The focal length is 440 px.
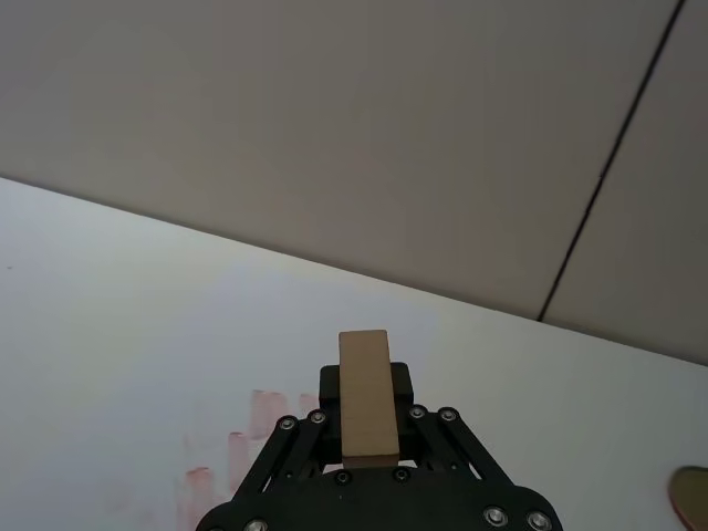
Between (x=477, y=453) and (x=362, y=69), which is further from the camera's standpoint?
(x=362, y=69)

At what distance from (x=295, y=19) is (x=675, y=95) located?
0.281 m

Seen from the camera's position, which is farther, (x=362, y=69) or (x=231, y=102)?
(x=231, y=102)

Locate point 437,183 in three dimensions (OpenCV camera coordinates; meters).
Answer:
(0.076, -0.073, 0.383)

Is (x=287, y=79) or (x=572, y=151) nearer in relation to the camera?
(x=572, y=151)

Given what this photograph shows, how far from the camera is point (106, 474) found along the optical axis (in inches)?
10.60

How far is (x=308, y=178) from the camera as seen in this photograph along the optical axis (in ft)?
1.379

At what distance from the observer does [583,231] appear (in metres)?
0.365

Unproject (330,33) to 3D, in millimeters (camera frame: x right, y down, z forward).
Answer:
(-17, -184, 342)

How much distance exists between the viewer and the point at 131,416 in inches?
11.91

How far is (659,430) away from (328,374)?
319 millimetres

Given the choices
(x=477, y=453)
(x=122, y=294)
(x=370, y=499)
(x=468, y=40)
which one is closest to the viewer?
(x=370, y=499)

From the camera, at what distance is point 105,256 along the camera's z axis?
1.434 feet

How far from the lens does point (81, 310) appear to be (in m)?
0.376

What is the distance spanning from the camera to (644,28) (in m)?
0.281

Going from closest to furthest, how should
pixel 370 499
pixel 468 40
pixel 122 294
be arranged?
pixel 370 499 < pixel 468 40 < pixel 122 294

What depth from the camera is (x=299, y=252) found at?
0.472 meters

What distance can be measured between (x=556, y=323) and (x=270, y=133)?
330mm

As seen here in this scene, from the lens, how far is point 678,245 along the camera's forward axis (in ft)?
1.136

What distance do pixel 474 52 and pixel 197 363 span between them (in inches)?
12.52

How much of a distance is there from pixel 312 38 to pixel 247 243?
22.7 centimetres

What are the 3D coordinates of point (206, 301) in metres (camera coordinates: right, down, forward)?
(-0.134, 0.033, 0.402)

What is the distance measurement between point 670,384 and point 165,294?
1.496ft
